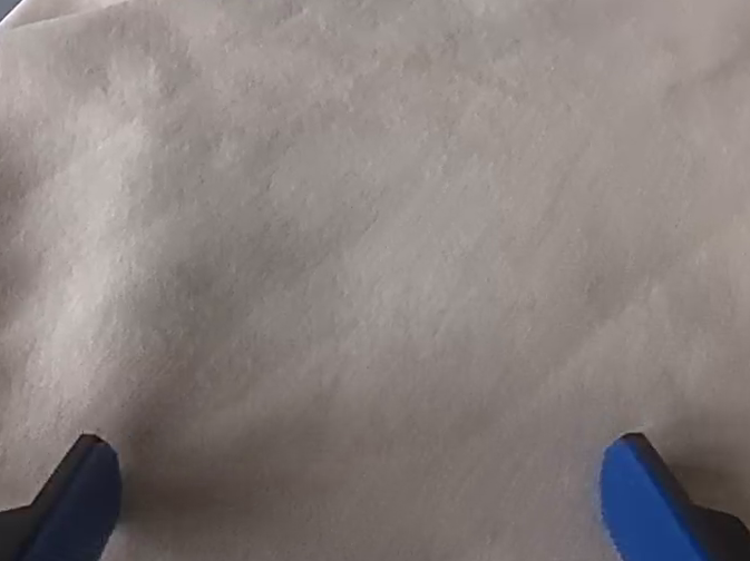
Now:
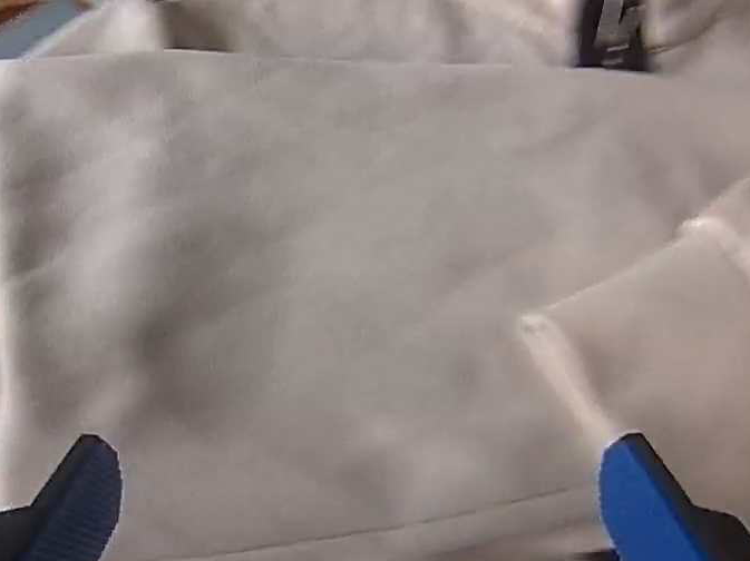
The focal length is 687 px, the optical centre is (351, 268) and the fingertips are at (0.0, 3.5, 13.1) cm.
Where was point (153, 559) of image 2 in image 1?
out of view
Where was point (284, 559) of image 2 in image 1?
out of view
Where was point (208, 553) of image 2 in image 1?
out of view
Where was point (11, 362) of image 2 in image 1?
out of view
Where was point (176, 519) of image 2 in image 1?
out of view
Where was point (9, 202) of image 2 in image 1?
out of view
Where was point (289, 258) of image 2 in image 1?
[343, 288]
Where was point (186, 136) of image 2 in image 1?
[189, 113]
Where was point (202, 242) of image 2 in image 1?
[215, 274]
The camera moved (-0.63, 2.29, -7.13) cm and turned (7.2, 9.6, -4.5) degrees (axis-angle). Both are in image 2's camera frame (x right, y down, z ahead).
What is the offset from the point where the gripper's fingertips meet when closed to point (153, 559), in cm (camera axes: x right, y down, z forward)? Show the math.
Same point in image 1: out of view, so can't triangulate
Estimated depth ≈ 13.7 cm
Right of the camera ≈ -4.4 cm
Down from the camera ≈ 6.4 cm
From the fingertips = (right, down, depth) - fingertips = (-4.4, 6.4, 13.7) - (0.0, 3.5, 13.1) = (-4.4, 2.9, 0.6) cm
Would the fingertips close on that exact spot? no
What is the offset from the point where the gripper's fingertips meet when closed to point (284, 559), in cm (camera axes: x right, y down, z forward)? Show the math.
Same point in image 1: out of view, so can't triangulate
Estimated depth ≈ 13.8 cm
Right of the camera ≈ -1.4 cm
Down from the camera ≈ 6.3 cm
From the fingertips = (right, down, depth) - fingertips = (-1.4, 6.3, 13.8) - (0.0, 3.5, 13.1) = (-1.4, 2.8, 0.7) cm
Would the fingertips close on that exact spot? no
